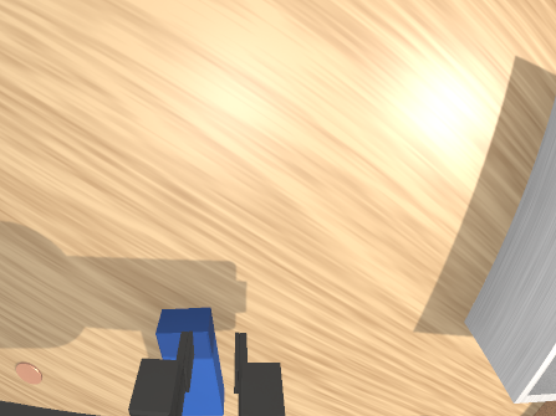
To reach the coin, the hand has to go left.
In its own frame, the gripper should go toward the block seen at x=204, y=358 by 0.7 centimeters to the left and 2.6 centimeters down.
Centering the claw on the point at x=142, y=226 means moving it 3.3 centimeters to the left and 3.2 centimeters up.
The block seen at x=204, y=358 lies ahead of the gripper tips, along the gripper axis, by 1.8 centimeters.
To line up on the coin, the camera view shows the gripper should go down.
